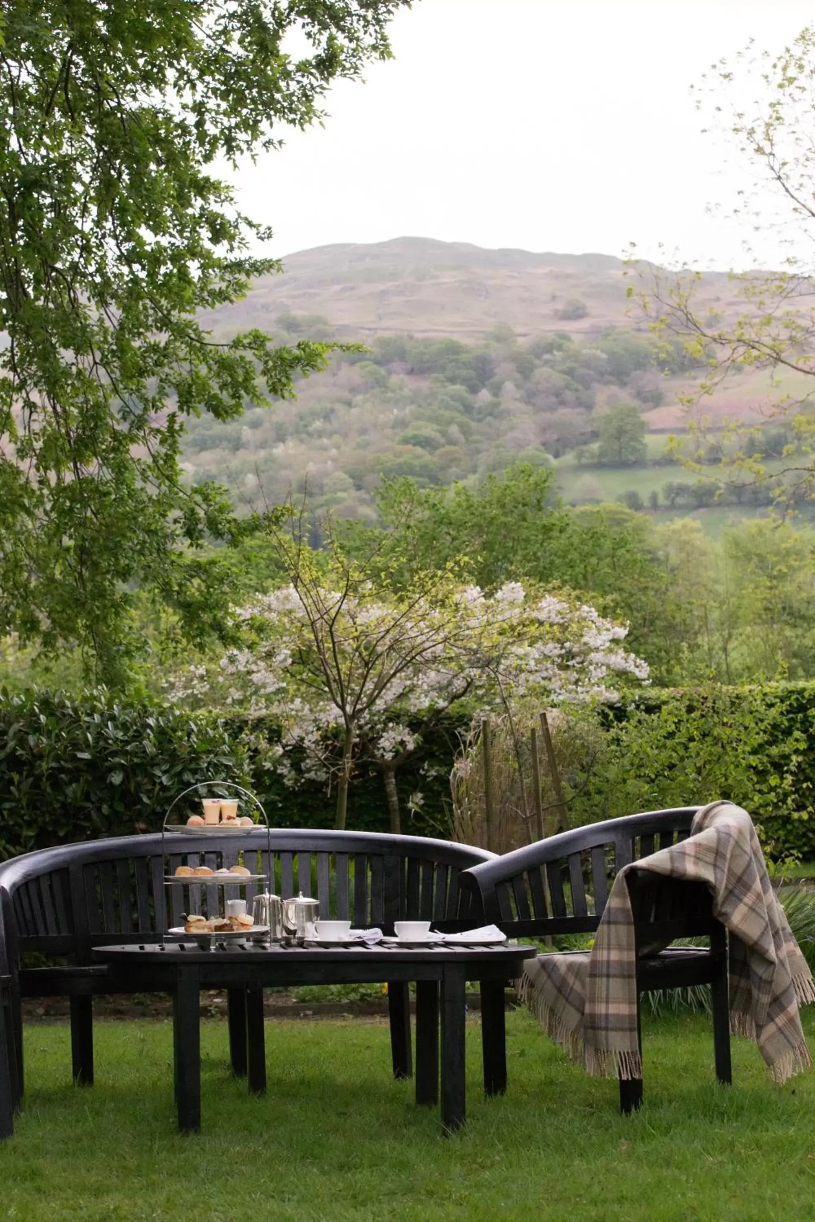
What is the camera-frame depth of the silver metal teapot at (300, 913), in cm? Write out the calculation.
Edge pixels: (300, 893), (300, 938)
Physical size across the view ≈ 15.7 cm
Size in pixels = 938 − 893 = 45 px
Focal length ≈ 1310 px
Distance = focal length × physical size ÷ size in pixels = 1310 × 15.7 ÷ 45 = 457.0 cm
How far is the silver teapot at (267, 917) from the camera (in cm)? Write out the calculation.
Edge pixels: (269, 893), (272, 941)
Physical size across the view ≈ 16.7 cm
Size in pixels = √((272 − 269)² + (941 − 893)²) = 48 px
Distance = focal length × physical size ÷ size in pixels = 1310 × 16.7 ÷ 48 = 455.8 cm
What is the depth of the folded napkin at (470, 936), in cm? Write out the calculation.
Edge pixels: (442, 940), (504, 933)
Physical size across the view ≈ 21.1 cm
Size in pixels = √((504 − 442)² + (940 − 933)²) = 62 px
Distance = focal length × physical size ÷ size in pixels = 1310 × 21.1 ÷ 62 = 445.8 cm
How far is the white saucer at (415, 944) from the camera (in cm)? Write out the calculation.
Edge pixels: (383, 945), (441, 939)
Physical size across the view ≈ 19.8 cm
Size in pixels = √((441 − 383)² + (945 − 939)²) = 58 px
Distance = focal length × physical size ÷ size in pixels = 1310 × 19.8 ÷ 58 = 447.2 cm
